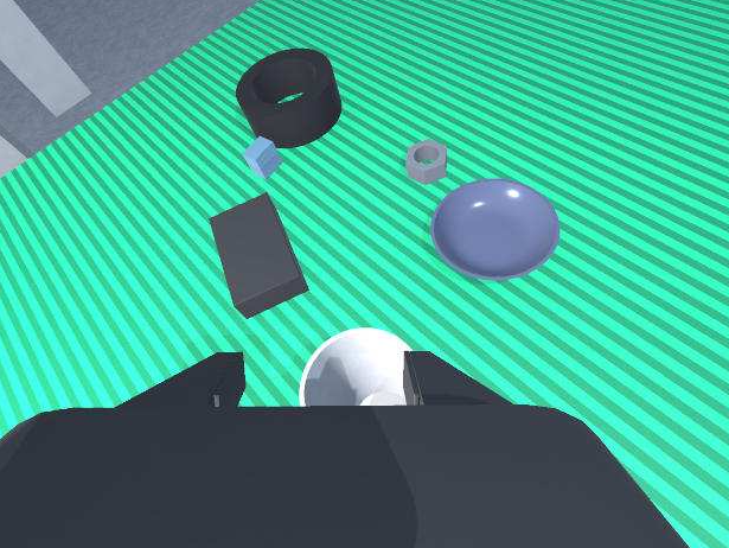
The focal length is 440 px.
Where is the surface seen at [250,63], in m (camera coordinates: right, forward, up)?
(-0.157, 0.607, 0.291)

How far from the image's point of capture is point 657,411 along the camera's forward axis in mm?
309

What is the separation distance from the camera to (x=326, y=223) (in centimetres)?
44.4

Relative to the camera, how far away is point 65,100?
215.4 cm

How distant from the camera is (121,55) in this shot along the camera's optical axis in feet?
7.732

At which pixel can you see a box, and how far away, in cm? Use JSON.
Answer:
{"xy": [256, 256], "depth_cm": 40.1}

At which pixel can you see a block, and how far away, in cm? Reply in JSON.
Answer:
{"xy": [262, 158], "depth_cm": 47.0}

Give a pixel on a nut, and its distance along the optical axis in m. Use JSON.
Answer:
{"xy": [423, 154], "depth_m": 0.453}

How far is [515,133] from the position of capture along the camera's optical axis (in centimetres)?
45.6

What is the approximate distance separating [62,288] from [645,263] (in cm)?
56.2

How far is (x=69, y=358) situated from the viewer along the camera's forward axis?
0.420 m

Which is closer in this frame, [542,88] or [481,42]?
[542,88]

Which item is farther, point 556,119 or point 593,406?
point 556,119

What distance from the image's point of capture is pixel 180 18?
243.3 cm

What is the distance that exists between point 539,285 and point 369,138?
0.247 m

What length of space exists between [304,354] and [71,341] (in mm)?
242

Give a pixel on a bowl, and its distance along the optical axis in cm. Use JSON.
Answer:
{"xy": [494, 229], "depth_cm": 40.0}

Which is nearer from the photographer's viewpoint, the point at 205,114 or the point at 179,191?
the point at 179,191

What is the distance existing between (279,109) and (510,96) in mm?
252

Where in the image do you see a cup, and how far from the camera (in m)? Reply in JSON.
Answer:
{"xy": [356, 370], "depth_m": 0.309}

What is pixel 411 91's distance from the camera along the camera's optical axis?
517 mm

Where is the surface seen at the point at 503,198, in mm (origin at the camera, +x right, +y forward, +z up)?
(128, 407, 69)
